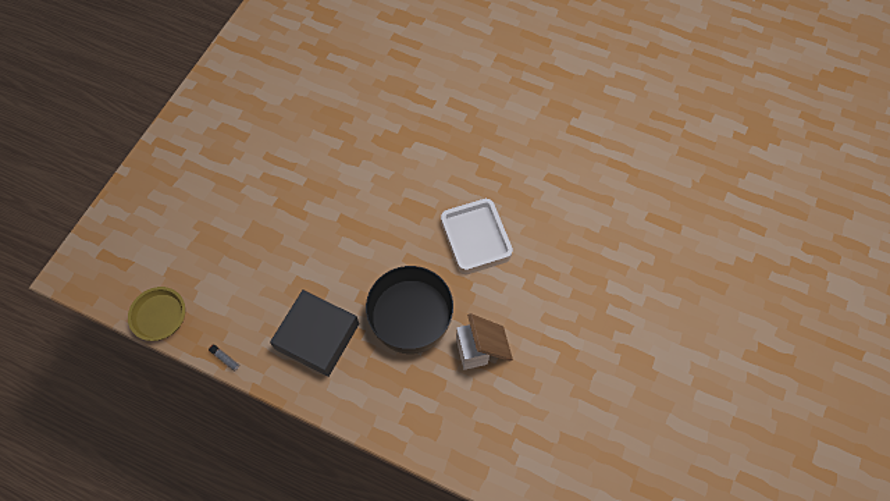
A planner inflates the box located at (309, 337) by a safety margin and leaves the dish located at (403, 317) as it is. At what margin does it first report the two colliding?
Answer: 0.013m.
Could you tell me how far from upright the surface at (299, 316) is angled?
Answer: 90 degrees.
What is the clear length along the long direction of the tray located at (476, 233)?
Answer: 0.079m.
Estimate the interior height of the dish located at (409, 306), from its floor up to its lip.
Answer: 0.037m.
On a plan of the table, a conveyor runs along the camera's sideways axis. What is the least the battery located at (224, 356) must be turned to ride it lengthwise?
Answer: 37 degrees.
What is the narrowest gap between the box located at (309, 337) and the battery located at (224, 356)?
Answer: 0.046m.
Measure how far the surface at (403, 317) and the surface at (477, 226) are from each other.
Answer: 0.162m.
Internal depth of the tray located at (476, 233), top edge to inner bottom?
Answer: 0.013m.
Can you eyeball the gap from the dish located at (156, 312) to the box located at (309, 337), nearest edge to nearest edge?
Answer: 0.123m.
